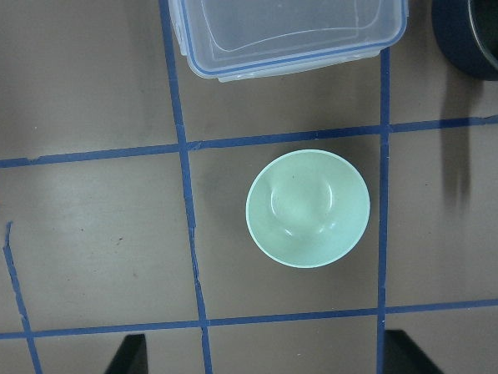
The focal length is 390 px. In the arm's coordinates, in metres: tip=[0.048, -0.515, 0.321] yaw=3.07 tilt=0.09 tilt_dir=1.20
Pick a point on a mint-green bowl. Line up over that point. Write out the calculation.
Mint-green bowl: at (309, 204)
Where the gripper would land: (251, 203)
Offset right in the picture: about 0.070 m
Offset up in the picture: about -0.012 m
Picture right, in the arm's axes = (cos(yaw), sin(yaw)) = (cos(3.07), sin(3.07)) = (-0.997, 0.072)
Picture up, in the arm's axes = (-sin(yaw), cos(yaw)) = (-0.072, -0.997)
Move = offset right * picture right + offset up * picture up = 0.070 * (-0.997, 0.072) + (-0.012) * (-0.072, -0.997) = (-0.069, 0.017) m
New position = tip + move = (0.048, -0.515) + (-0.069, 0.017) = (-0.021, -0.498) m
Length of the move = sqrt((-0.069)^2 + 0.017^2) = 0.071 m
Lined up before the move (within 0.02 m)? 0.071 >= 0.02, so no
